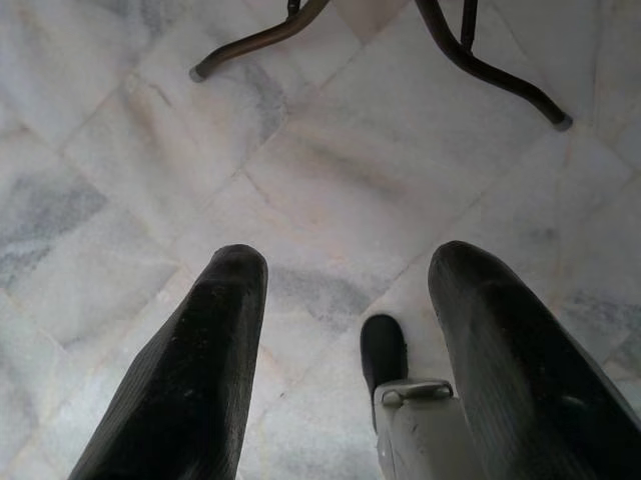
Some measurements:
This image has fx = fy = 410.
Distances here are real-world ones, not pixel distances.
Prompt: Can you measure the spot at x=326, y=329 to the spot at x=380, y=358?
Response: 10.1 centimeters

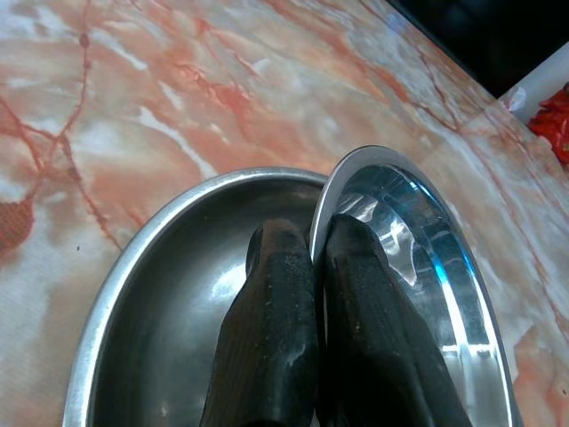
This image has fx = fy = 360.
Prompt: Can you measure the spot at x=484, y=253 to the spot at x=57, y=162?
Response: 32.8 centimeters

